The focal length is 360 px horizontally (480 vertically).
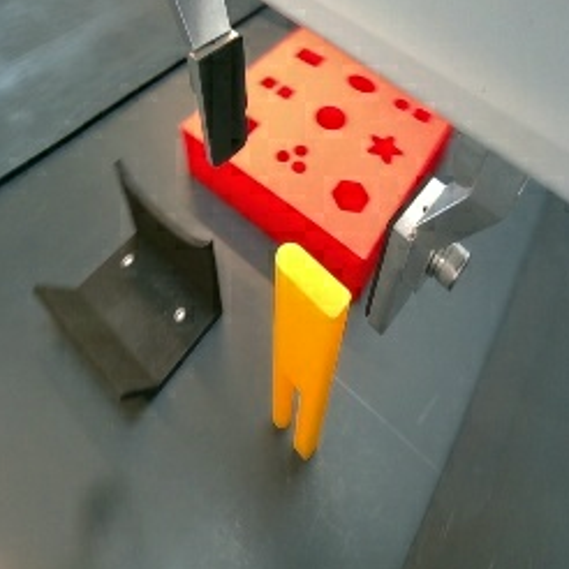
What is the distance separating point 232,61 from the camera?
146 millimetres

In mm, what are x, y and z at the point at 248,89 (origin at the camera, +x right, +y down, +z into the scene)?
(-42, -172, 423)

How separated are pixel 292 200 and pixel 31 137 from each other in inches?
13.00

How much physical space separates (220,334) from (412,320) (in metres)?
0.18

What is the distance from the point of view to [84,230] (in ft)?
1.25

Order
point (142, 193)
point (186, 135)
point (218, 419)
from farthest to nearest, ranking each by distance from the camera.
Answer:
point (186, 135) > point (142, 193) > point (218, 419)

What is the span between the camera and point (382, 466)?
28.0 centimetres

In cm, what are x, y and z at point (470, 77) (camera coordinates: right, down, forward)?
(3.4, -2.8, 6.6)

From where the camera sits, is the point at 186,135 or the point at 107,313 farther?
the point at 186,135

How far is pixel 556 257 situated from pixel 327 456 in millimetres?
266

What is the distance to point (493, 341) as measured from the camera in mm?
336

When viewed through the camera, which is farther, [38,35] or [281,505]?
[38,35]

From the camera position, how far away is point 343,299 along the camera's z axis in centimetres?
16.5

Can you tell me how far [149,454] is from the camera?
0.914 ft

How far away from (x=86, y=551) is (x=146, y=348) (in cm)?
12.0

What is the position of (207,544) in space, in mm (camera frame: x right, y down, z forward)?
(-55, 138, 252)

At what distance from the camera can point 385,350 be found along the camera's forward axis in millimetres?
328

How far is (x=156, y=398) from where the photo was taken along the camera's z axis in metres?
0.30

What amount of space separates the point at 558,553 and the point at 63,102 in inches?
22.35

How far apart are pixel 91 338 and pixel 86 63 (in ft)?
1.05

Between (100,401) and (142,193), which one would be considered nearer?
(100,401)

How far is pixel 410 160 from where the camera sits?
37.1cm

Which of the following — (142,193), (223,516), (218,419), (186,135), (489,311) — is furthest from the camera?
(186,135)
